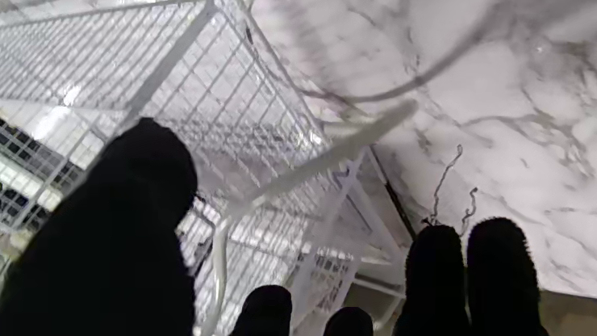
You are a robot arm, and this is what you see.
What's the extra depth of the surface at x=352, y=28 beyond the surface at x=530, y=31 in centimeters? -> About 4.9 cm
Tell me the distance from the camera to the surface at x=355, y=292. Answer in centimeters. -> About 87.6 cm
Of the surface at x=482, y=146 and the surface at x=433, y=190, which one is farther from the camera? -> The surface at x=433, y=190
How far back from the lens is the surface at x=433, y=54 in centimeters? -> About 22.1 cm
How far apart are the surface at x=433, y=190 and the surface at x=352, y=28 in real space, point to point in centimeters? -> About 15.6 cm
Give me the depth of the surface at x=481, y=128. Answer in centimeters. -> About 24.9 cm
